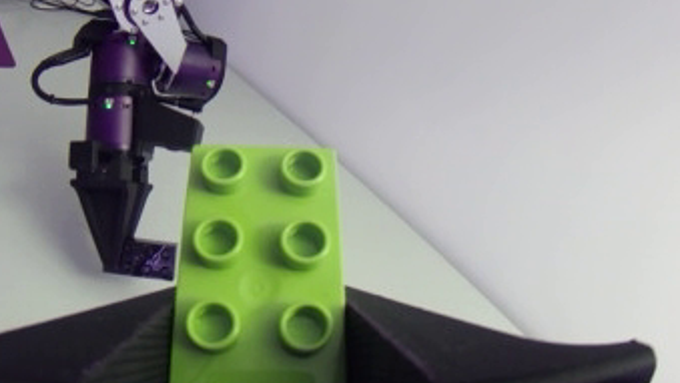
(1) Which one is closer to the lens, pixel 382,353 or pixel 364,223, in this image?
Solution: pixel 382,353
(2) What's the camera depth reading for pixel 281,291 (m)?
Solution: 0.09 m
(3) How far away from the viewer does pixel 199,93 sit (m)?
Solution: 0.40 m
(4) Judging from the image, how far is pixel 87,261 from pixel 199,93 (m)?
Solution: 0.20 m
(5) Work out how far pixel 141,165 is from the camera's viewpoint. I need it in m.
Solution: 0.38 m
